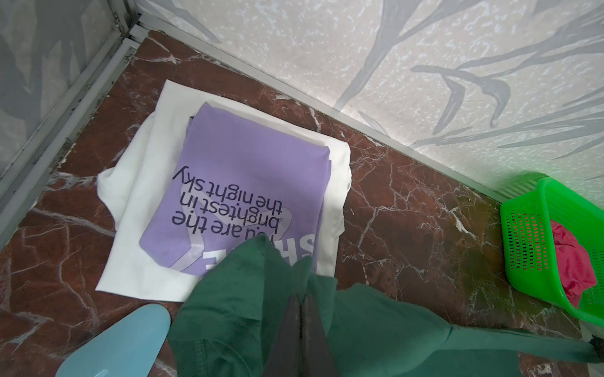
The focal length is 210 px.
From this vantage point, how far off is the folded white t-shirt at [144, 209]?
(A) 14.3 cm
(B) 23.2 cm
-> (B)
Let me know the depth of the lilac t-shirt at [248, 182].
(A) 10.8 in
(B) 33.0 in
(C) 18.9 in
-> (A)
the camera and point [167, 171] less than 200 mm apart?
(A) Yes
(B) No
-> (B)
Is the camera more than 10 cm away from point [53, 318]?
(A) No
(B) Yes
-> (B)
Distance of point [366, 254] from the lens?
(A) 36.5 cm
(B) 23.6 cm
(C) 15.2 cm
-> (A)
